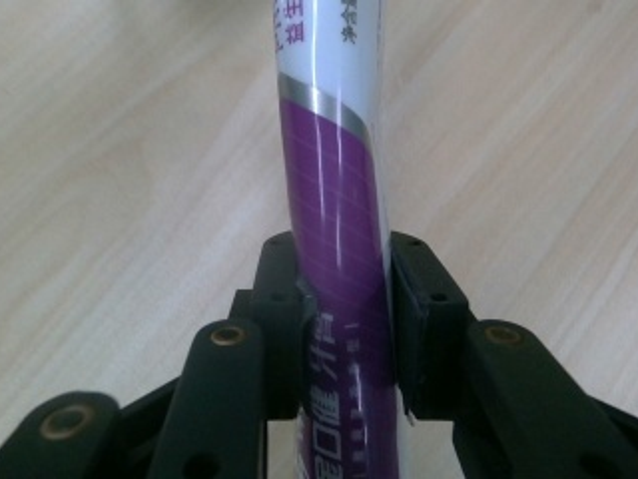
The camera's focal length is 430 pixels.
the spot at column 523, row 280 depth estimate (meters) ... 0.160
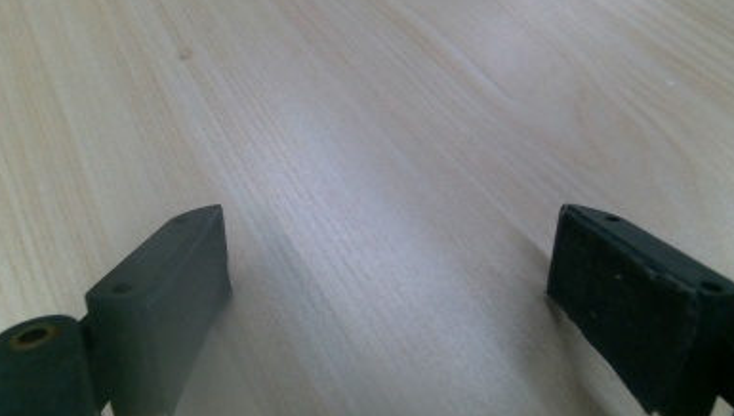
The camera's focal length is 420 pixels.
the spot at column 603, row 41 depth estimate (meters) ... 0.146
